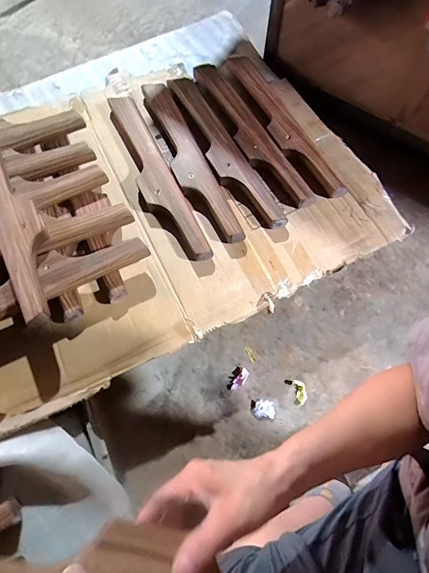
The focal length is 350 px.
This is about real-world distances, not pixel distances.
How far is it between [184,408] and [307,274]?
449 mm

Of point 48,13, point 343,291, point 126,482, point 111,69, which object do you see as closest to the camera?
point 126,482

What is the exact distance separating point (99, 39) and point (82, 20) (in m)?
0.170

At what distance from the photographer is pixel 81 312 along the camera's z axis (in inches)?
30.47

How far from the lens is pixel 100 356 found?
76.3 centimetres

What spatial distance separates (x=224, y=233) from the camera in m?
0.874

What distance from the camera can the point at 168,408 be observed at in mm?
875

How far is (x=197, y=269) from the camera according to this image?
84.2cm

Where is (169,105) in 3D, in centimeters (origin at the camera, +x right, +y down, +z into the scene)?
(-13.0, -52.7, 102.8)

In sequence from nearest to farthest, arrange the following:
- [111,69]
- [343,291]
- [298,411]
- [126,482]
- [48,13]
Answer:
[126,482] < [298,411] < [343,291] < [111,69] < [48,13]

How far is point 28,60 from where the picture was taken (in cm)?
146.9

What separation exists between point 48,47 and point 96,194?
41.53 inches

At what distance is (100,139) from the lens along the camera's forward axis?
101.4 centimetres

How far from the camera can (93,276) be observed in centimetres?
77.1

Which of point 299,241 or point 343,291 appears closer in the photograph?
point 299,241

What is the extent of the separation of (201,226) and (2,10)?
1606 mm

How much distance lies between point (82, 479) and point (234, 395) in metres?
0.393

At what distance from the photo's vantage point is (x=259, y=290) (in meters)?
0.825

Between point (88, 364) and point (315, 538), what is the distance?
53.1 cm

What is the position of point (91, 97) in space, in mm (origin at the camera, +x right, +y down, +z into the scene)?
(-379, -584, 1092)

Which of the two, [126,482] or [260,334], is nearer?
[126,482]

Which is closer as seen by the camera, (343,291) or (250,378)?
(250,378)

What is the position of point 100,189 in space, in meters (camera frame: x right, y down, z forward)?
(-0.297, -0.253, 0.921)
